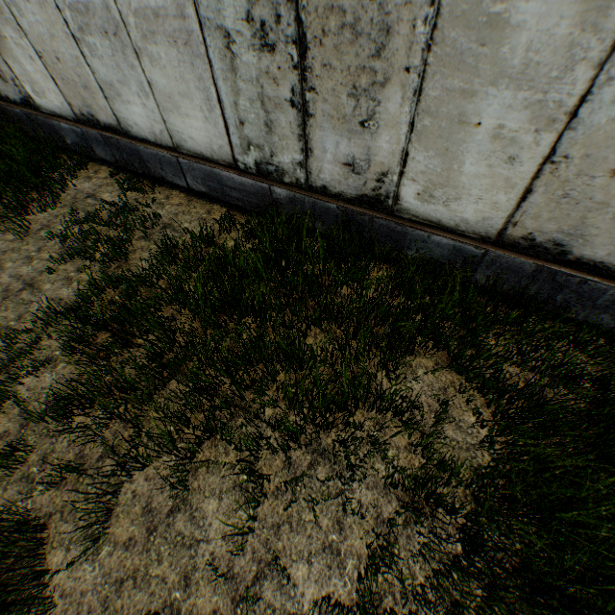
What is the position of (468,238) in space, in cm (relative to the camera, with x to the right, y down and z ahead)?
(191, -82, 366)

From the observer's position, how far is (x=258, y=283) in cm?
412

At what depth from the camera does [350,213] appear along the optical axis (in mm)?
4203

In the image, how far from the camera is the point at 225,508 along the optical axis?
2.96 m

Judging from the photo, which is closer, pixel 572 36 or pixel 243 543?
pixel 572 36

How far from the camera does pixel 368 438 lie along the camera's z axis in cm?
325

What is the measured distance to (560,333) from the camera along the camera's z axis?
3.44 meters

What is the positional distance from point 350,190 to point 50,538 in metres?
4.86

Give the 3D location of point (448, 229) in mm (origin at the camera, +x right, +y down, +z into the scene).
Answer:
(1691, -941, 3693)

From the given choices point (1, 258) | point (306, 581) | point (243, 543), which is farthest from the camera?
point (1, 258)

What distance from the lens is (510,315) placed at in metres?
3.70

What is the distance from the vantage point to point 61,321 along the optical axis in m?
4.30

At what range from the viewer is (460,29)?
7.73ft

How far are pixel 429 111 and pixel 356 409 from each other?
304cm

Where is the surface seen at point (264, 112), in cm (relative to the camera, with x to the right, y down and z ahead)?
(-52, -236, 372)

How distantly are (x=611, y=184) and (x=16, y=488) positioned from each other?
6305 mm

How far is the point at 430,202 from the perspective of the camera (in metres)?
3.55

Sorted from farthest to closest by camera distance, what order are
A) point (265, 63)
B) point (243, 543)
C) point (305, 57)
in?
point (265, 63)
point (305, 57)
point (243, 543)

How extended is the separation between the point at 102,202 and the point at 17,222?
1.31 metres

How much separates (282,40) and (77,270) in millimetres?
4350

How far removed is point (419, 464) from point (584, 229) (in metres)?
2.81

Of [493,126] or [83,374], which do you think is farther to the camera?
[83,374]

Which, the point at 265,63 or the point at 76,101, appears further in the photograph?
the point at 76,101
